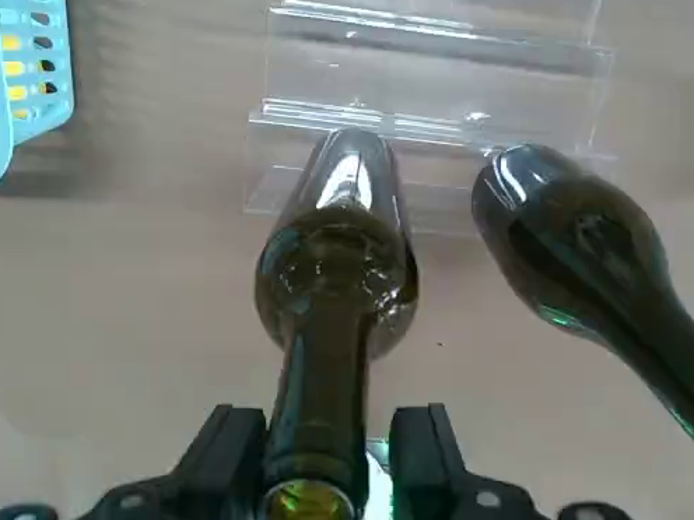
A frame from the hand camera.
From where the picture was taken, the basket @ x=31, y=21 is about 45.5 cm away.
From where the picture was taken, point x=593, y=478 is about 70.8 cm away.
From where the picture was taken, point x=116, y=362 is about 66.3 cm away.
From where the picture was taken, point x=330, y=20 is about 51.4 cm away.
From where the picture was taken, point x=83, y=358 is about 66.2 cm away.
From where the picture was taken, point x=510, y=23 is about 50.9 cm away.
